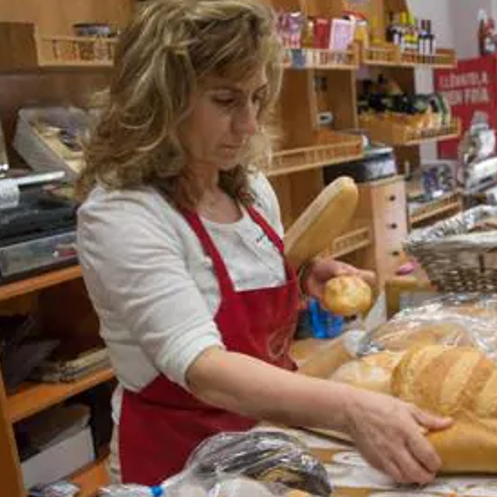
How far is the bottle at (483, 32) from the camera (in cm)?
498.4
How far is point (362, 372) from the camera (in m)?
1.15
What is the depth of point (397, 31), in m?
3.77
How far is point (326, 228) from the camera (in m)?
1.44
